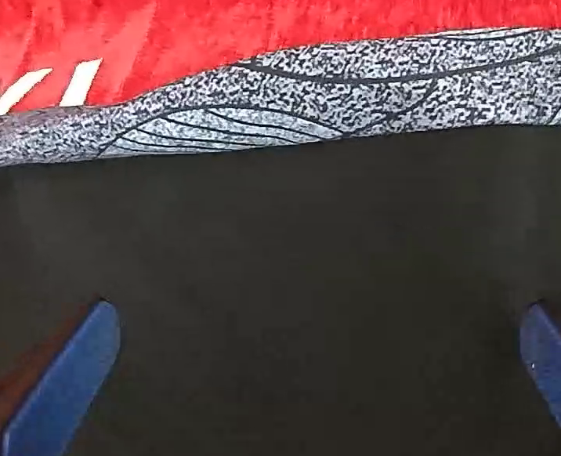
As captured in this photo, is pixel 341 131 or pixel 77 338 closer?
pixel 77 338

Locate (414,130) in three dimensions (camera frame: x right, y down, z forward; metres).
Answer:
(0.044, -0.032, 0.154)

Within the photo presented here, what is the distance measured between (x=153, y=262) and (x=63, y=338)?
0.075 m

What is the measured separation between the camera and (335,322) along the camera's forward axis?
15.1 centimetres

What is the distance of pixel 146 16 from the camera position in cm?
20.4

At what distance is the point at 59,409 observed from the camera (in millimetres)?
87

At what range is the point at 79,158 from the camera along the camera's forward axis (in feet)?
0.600

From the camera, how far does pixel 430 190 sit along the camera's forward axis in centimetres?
15.3

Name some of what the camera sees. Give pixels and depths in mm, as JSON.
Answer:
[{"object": "blue-grey patterned strip", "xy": [390, 88], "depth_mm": 143}, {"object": "black pants", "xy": [352, 252], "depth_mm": 155}]

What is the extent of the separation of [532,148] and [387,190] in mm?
52

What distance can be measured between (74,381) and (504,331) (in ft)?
0.389

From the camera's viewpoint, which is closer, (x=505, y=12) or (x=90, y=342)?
(x=90, y=342)

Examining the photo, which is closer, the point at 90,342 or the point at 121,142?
the point at 90,342

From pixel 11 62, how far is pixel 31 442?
223 mm

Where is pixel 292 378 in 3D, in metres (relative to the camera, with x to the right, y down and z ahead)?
(0.003, 0.047, 0.148)

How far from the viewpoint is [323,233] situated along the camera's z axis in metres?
0.159

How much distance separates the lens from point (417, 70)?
139 millimetres

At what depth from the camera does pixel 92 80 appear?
206 millimetres
